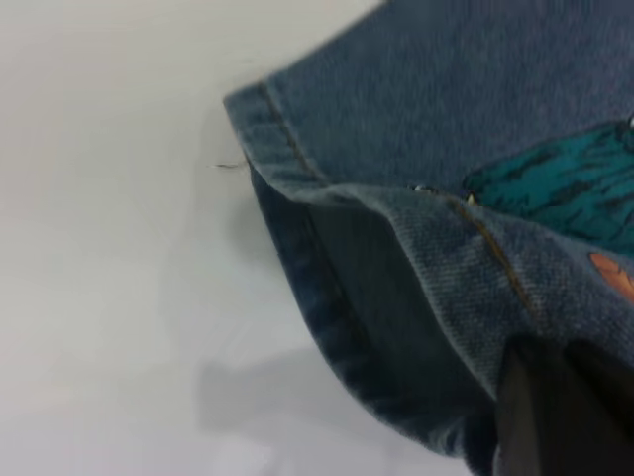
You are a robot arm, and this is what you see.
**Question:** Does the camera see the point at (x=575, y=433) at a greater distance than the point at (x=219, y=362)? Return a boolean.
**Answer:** false

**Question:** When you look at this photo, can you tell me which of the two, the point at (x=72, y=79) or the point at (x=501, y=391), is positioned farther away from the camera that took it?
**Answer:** the point at (x=72, y=79)

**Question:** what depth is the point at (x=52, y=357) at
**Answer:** about 26.7 cm

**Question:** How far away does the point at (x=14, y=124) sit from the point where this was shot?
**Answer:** about 26.4 cm

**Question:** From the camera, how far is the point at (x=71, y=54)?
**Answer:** about 26.4 cm

